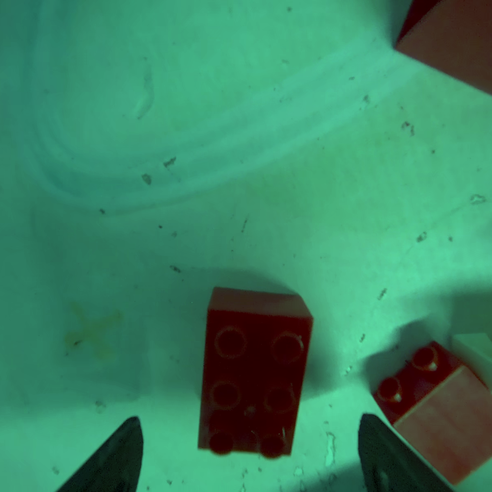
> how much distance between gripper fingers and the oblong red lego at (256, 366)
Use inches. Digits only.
1.0
